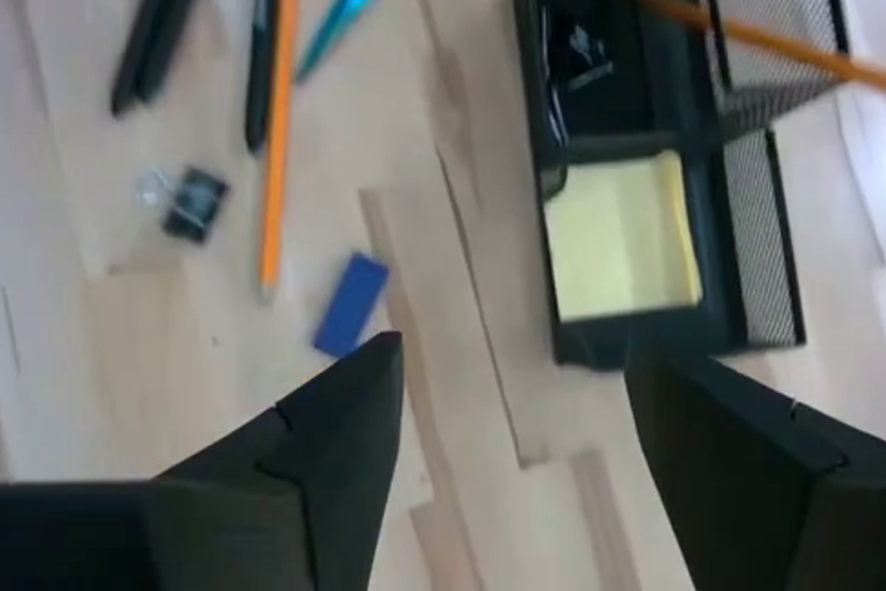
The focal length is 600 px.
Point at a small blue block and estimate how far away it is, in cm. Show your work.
Pixel: (353, 306)
Endpoints: (328, 353), (375, 259)
Span in the image = √((375 - 328)² + (353 - 259)²) = 105 px
Real span ≈ 5.0 cm
Depth = focal length × real span / span in the image = 600 × 5.0 / 105 = 28.6 cm
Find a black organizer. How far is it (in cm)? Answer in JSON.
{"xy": [686, 104], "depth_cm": 31.5}
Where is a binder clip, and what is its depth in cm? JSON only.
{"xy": [191, 200], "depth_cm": 27.4}
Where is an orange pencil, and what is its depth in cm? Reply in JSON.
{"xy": [803, 48], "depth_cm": 23.4}
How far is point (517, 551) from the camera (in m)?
0.29
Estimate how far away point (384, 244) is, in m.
0.29
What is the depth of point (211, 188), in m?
0.28
